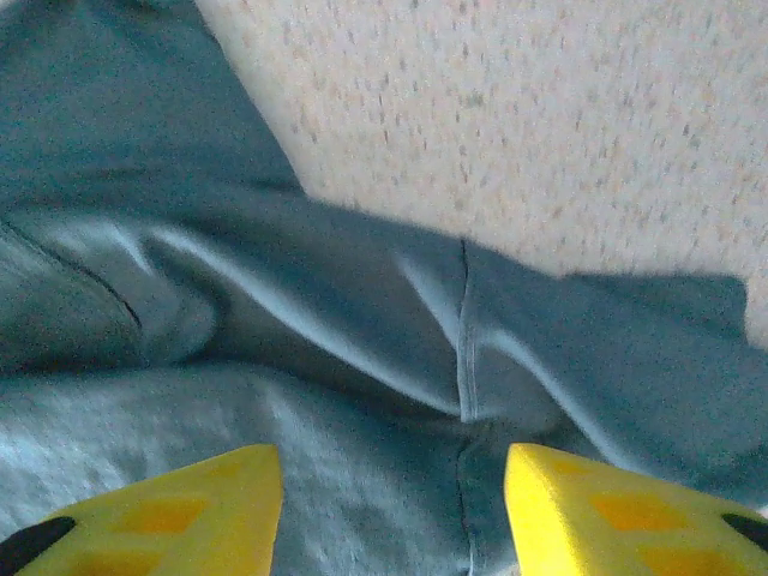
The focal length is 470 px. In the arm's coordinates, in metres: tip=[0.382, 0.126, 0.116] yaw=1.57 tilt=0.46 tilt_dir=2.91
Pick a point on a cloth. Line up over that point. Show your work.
Cloth: at (196, 311)
Spot straight below the gripper: (364, 377)
Error right in the image ≈ -0.066 m
Error up in the image ≈ 0.028 m
Image right, in the arm's axes = (cos(yaw), sin(yaw)) = (cos(1.57), sin(1.57)) = (0.001, 1.000)
Image up, in the arm's axes = (-sin(yaw), cos(yaw)) = (-1.000, 0.001)
Move = error right · image right + error up · image up = -0.066 · (0.001, 1.000) + 0.028 · (-1.000, 0.001) = (-0.028, -0.066) m
Target = tip + move = (0.382, 0.126) + (-0.028, -0.066) = (0.354, 0.060) m
Length of the move = √((-0.028)² + (-0.066)²) = 0.072 m
Lined up already (within 0.02 m)? 0.072 ≥ 0.02, so no
